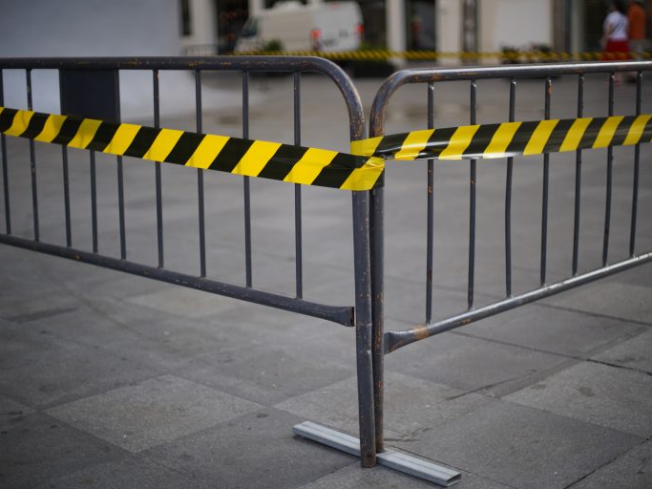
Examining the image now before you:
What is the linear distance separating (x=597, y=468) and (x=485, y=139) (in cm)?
144

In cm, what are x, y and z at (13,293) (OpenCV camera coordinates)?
(-213, 33, 631)

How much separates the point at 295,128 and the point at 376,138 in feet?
1.84

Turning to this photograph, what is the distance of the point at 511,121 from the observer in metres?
4.17

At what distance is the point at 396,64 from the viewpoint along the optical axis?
1396 inches

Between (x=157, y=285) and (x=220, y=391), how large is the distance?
6.95ft

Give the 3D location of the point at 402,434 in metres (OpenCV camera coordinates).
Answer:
(0.33, 0.82, 3.97)

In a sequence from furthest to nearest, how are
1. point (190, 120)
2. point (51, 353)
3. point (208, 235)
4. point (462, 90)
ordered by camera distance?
point (462, 90)
point (190, 120)
point (208, 235)
point (51, 353)

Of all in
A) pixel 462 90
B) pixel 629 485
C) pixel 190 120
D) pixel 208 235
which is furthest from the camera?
pixel 462 90

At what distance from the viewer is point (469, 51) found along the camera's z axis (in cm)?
3376

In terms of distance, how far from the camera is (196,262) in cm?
702

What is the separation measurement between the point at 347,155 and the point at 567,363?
202cm

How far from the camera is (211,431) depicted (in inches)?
160

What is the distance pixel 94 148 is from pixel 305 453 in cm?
192

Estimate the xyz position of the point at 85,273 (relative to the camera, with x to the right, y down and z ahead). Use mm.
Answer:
(-1769, 214, 6801)

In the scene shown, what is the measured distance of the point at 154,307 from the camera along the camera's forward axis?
595cm

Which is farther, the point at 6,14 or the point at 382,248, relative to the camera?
the point at 6,14

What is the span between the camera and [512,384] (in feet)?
14.8

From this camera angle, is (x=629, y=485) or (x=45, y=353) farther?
(x=45, y=353)

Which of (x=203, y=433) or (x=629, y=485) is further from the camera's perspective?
(x=203, y=433)

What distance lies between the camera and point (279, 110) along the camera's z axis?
20.1 metres

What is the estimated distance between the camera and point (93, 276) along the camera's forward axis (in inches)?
265

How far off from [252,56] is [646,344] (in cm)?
274
